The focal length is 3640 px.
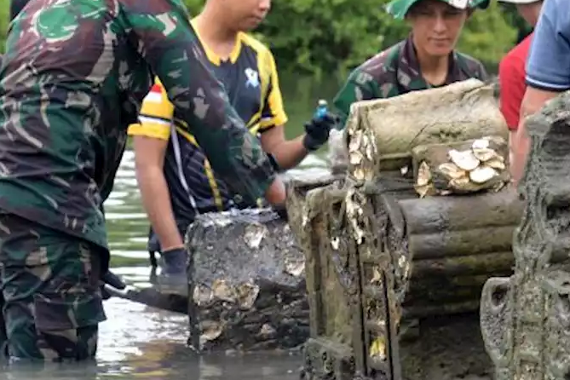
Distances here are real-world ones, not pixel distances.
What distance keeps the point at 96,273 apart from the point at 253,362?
129cm

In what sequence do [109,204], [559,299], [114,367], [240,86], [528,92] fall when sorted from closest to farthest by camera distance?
1. [559,299]
2. [528,92]
3. [114,367]
4. [240,86]
5. [109,204]

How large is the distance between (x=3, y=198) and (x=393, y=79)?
3766 mm

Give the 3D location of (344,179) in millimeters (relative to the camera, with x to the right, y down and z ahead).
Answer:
(208, -37, 12708)

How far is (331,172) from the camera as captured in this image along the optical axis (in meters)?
13.1

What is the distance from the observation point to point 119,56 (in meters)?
13.2

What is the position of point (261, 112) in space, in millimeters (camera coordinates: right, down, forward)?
(-108, -368, 17163)

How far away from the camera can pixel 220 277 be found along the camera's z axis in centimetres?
1494

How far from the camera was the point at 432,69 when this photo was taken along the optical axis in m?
16.7

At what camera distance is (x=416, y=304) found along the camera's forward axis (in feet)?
36.4

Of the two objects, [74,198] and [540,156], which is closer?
[540,156]

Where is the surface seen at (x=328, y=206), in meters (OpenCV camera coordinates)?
(0.15, 0.06, 12.70)

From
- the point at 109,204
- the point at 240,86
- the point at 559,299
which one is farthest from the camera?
the point at 109,204

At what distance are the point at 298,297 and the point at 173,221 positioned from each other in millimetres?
2276

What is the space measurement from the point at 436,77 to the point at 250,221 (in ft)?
6.57

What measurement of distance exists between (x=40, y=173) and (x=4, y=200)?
0.16 meters

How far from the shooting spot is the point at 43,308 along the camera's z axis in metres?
13.4

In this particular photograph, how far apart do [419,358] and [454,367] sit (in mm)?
129

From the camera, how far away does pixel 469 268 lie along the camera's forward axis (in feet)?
35.8

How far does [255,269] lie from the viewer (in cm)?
1492

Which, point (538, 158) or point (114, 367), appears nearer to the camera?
point (538, 158)

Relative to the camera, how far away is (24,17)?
13453 millimetres

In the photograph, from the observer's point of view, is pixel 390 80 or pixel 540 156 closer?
pixel 540 156
